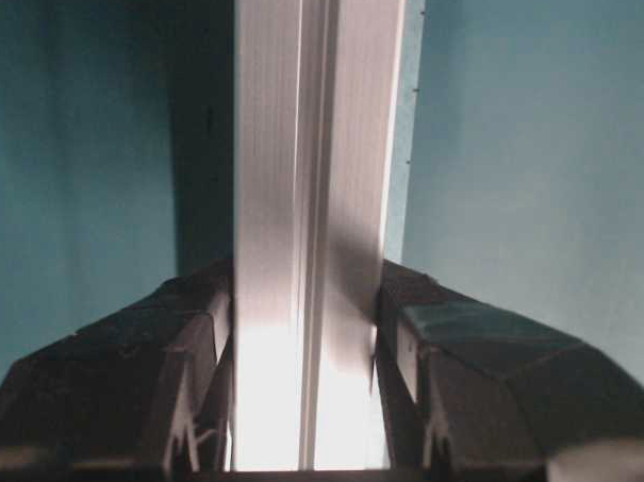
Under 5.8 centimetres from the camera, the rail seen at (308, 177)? no
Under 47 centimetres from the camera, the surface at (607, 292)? yes
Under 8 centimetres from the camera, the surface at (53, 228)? no
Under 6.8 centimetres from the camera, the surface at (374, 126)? no
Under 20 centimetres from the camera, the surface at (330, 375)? yes
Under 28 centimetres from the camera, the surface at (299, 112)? yes
